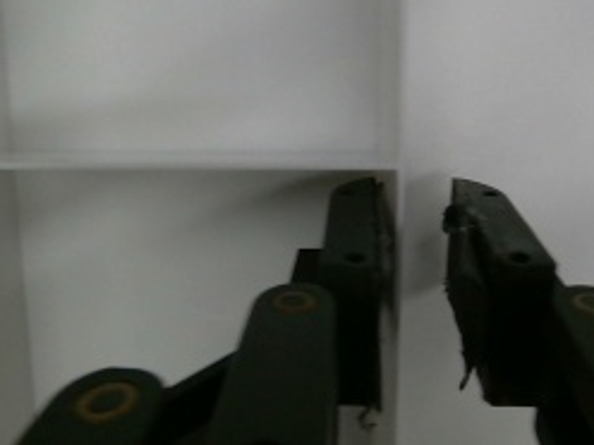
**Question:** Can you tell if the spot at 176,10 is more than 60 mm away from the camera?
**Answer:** Yes.

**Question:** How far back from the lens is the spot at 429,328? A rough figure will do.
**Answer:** 118 mm.

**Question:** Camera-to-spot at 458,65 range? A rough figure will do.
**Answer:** 106 mm.

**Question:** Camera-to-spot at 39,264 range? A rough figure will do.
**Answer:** 118 mm.

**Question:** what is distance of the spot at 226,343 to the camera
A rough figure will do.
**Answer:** 119 mm.

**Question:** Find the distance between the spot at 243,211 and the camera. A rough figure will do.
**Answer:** 114 mm.

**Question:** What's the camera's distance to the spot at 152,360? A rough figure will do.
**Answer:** 120 mm.

